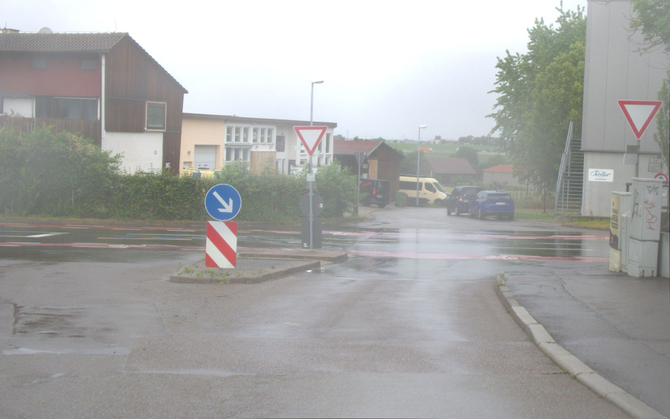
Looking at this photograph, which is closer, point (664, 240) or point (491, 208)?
point (664, 240)

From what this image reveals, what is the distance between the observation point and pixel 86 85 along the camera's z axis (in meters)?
57.9

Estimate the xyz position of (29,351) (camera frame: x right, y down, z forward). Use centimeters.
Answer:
(-281, 135, 1107)

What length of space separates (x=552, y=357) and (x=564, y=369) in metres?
0.65

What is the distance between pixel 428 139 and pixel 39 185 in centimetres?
2412

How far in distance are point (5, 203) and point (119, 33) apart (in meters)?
12.4

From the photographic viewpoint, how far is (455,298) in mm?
16875

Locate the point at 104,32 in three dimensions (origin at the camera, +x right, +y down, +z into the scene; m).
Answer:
(-11.06, -8.28, 57.84)

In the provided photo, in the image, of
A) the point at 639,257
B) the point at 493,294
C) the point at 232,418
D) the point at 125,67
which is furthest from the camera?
the point at 125,67

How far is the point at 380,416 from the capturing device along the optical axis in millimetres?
7960

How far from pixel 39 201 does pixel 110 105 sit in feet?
34.8

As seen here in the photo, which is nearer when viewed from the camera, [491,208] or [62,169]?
[62,169]

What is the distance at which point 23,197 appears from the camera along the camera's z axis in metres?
48.6

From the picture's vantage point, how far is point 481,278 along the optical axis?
21.3 meters

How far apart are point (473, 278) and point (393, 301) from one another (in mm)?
5623

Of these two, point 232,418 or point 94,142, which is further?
point 94,142

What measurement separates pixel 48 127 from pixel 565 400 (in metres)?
49.9

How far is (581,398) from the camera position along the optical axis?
29.2 feet

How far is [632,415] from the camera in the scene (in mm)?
8139

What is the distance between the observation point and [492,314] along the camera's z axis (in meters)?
14.7

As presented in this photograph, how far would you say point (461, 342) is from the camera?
39.0 ft

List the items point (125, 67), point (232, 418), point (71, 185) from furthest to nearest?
point (125, 67) > point (71, 185) > point (232, 418)

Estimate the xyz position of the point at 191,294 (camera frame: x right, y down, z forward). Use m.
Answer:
(-1.96, 1.23, 16.53)
